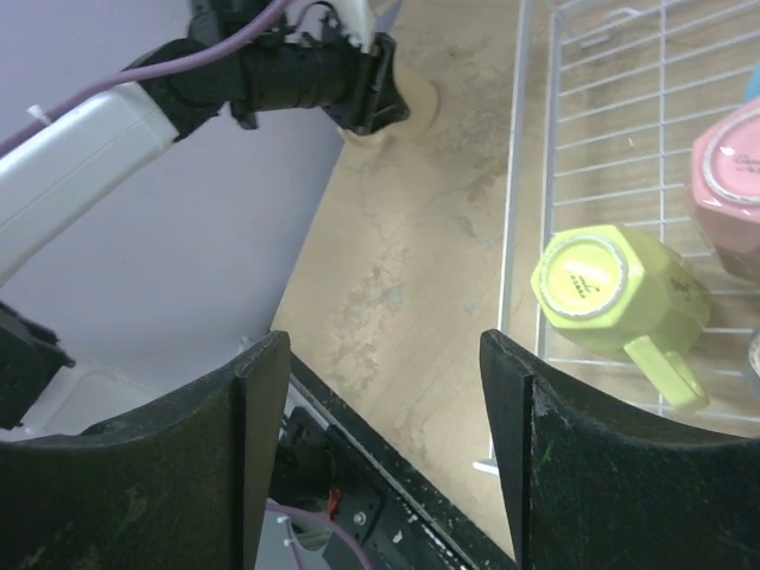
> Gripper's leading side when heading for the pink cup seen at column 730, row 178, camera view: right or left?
right
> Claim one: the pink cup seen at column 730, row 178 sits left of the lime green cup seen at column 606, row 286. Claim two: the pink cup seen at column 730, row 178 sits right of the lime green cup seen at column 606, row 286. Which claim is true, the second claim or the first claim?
the second claim
